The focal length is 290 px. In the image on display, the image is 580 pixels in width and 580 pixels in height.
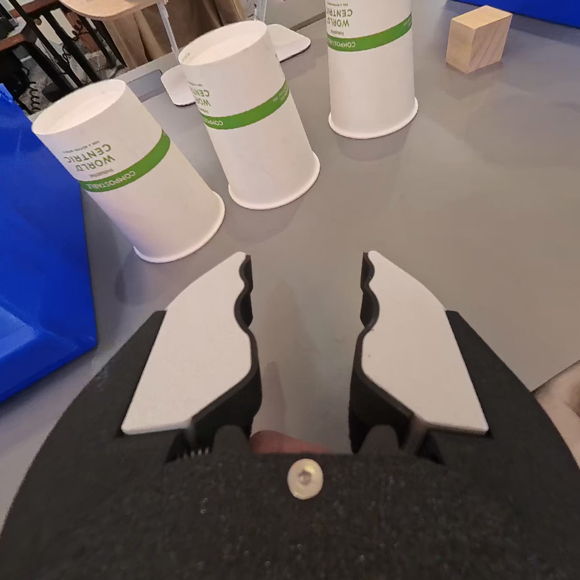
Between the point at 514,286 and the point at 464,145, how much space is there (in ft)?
0.454

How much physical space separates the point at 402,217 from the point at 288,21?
0.521 metres

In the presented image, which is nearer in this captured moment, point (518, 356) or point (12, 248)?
point (518, 356)

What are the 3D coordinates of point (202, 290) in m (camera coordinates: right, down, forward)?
(-0.030, 0.000, 0.103)

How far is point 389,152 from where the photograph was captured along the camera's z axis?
0.251 metres

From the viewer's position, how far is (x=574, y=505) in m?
0.048

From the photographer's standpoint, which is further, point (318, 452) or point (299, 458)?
point (318, 452)

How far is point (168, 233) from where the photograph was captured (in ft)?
0.767

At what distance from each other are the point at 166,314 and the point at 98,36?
4454 mm

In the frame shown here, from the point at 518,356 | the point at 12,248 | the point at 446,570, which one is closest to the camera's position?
the point at 446,570

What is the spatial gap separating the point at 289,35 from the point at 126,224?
442mm

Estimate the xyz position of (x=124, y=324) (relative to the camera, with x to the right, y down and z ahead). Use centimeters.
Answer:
(-12.3, 2.5, 23.0)

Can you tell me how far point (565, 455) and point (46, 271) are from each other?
0.884 feet

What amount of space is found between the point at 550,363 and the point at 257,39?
0.245 metres

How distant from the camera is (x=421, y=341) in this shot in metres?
0.079

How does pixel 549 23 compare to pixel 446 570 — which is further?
pixel 549 23

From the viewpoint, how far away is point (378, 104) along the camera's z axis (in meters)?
0.246

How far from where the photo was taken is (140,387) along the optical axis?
0.072m

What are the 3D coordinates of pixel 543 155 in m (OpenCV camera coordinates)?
(0.193, -0.102, 0.203)

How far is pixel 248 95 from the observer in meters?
0.188

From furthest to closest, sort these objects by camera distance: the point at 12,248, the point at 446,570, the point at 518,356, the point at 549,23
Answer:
the point at 549,23 > the point at 12,248 > the point at 518,356 > the point at 446,570

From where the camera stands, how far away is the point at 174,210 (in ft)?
0.741

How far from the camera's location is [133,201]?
0.209 meters
